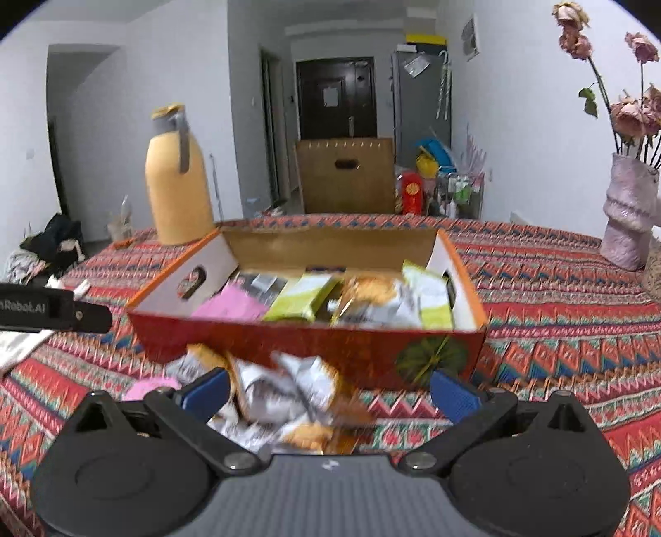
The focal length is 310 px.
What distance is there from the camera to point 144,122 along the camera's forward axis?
2316mm

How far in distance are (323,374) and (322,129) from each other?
4804 millimetres

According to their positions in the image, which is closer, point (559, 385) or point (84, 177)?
point (559, 385)

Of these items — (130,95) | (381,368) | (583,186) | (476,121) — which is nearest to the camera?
(381,368)

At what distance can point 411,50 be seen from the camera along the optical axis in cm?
213.2

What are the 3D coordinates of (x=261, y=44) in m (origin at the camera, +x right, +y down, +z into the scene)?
(-0.803, -2.882, 2.549)

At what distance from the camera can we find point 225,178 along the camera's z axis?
8.549 ft

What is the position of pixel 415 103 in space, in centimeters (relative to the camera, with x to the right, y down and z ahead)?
(79.5, -184.5, 241.4)

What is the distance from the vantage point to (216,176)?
260.0 cm

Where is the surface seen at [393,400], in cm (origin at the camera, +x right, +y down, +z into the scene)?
(5.1, 8.5, 24.0)

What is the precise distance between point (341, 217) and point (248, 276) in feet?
1.102

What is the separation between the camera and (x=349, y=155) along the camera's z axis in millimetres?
1106

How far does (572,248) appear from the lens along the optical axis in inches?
19.80

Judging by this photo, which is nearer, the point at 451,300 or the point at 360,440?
the point at 360,440

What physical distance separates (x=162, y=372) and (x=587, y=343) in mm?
475

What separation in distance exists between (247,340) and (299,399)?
63mm

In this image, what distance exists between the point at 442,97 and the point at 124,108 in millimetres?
3239

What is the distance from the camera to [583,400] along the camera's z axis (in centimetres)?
20.3

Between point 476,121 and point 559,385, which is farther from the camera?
point 476,121

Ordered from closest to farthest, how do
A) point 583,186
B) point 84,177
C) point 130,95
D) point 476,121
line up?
point 583,186 → point 476,121 → point 130,95 → point 84,177

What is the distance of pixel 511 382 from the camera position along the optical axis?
0.240 metres

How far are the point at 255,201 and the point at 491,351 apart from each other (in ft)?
10.246

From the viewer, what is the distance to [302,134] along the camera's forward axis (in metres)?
4.289
